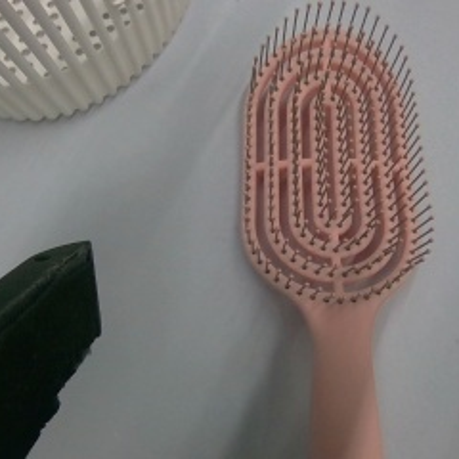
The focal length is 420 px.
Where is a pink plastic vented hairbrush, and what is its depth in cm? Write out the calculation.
Position in the image: (337, 218)
Edge pixels: (243, 230), (431, 230)
Apparent span = 431 - 243 = 188 px
Real span ~ 7.9 cm
Depth = focal length * real span / apparent span = 420 * 7.9 / 188 = 17.6 cm
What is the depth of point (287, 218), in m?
0.165
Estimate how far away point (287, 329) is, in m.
0.164
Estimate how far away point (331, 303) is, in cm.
14.6
